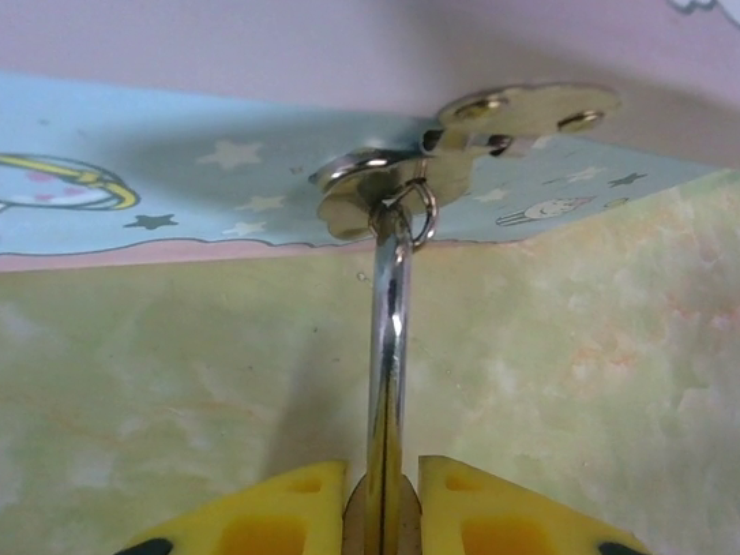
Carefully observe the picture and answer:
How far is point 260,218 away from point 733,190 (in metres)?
0.26

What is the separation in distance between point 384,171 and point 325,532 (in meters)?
0.05

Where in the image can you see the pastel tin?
(145, 164)

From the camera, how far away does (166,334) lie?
0.298ft

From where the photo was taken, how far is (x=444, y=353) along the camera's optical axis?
0.12 meters

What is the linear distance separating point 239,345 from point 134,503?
0.099ft

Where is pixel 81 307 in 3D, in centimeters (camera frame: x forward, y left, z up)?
(8.4, 4.6, -0.5)

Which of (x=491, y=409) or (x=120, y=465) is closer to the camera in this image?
(x=120, y=465)

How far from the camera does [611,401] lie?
15.9 centimetres

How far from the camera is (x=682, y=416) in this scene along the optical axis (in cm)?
18.1

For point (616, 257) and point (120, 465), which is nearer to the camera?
point (120, 465)

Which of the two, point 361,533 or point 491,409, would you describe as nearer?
point 361,533

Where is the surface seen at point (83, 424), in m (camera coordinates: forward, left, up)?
(0.081, 0.044, -0.022)

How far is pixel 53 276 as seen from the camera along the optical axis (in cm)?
8.3

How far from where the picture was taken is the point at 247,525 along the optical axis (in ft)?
0.23

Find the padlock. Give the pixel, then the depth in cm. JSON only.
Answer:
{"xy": [389, 302], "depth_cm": 7.2}

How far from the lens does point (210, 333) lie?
95 millimetres

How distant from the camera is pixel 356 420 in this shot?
10.8cm

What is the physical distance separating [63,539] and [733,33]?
0.11m
